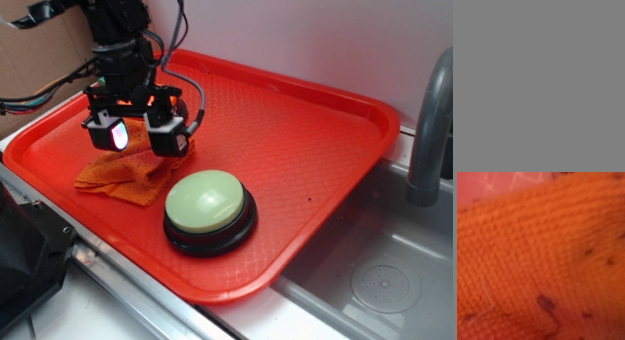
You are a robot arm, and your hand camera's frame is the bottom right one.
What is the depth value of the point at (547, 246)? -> Estimated at 0.067m.
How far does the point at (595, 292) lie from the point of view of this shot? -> 0.068m from the camera.
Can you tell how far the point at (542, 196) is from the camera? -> Approximately 0.065m.
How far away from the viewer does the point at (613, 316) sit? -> Its depth is about 0.070m.
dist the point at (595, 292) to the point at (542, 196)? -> roughly 0.031m
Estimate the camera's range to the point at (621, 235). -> Depth: 0.069m.
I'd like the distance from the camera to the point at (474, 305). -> Roughly 0.068m.
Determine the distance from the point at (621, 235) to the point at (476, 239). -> Looks like 0.041m.
